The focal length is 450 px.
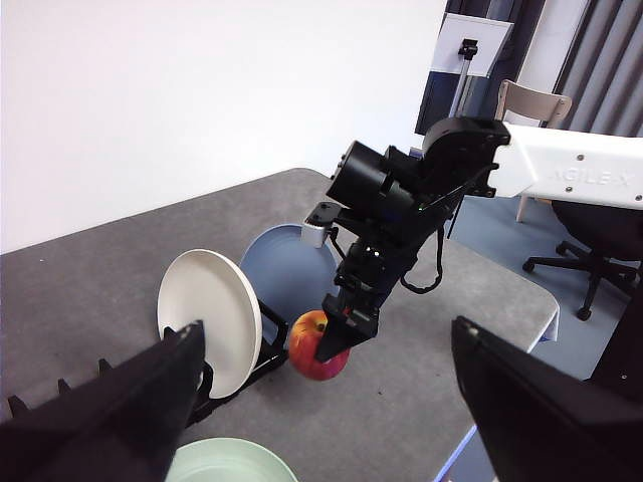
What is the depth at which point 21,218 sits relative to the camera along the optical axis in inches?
32.24

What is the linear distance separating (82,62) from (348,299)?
62.5cm

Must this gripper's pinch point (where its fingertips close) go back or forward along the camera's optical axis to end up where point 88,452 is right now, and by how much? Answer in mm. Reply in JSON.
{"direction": "back", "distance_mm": 55}

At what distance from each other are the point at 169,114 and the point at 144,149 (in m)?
0.086

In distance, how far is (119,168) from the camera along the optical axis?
91.2 cm

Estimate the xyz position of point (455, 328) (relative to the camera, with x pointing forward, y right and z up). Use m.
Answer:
(0.131, 0.036, -0.025)

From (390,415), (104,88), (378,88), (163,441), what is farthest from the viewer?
(378,88)

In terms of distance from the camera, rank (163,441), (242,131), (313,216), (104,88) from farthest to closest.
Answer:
(242,131), (104,88), (313,216), (163,441)

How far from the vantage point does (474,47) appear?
163.2 centimetres

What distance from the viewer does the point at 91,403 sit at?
85 mm

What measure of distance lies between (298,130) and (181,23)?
445 mm

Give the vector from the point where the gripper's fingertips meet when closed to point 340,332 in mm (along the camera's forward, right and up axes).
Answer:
(377, 12, -75)

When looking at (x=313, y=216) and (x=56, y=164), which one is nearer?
(x=313, y=216)

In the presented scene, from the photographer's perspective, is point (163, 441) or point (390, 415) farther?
point (390, 415)

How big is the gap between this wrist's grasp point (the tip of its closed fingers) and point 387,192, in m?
0.316

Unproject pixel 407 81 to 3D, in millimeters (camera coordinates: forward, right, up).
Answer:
(1528, 261, 535)

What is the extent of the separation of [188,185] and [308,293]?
0.501 meters

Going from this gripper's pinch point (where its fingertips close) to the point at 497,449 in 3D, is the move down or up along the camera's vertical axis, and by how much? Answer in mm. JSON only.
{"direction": "down", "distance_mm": 21}

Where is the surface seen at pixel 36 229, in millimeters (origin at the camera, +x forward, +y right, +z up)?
(849, -541, 23)

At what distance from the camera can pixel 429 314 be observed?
857mm

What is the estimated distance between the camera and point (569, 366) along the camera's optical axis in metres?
1.956

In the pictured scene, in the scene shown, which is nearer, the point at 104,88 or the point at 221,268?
the point at 221,268

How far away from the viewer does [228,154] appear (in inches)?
43.50

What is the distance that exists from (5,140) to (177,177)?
0.341 m

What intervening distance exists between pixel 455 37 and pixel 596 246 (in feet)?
3.595

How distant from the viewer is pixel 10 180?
0.773m

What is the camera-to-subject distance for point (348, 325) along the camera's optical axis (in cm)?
49.7
